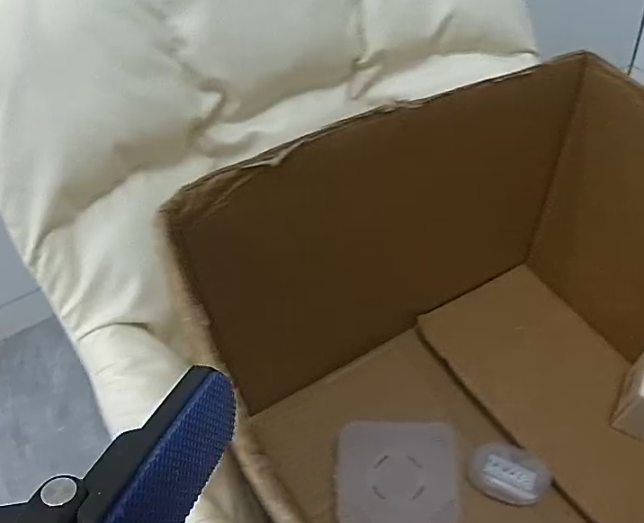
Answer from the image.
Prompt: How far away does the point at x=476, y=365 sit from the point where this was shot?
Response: 405 mm

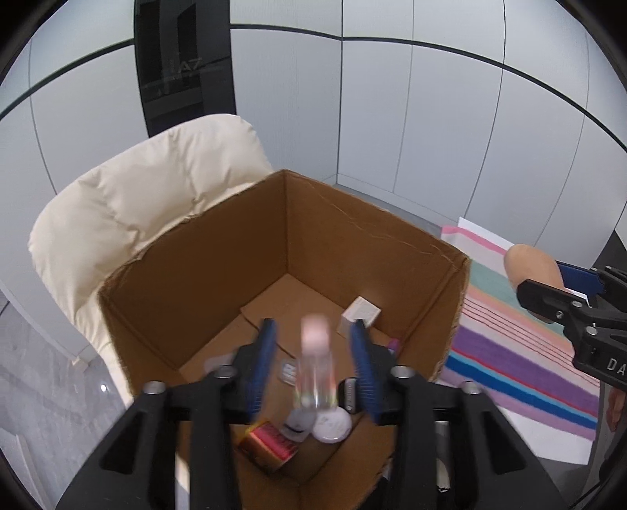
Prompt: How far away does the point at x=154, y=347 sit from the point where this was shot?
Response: 259 mm

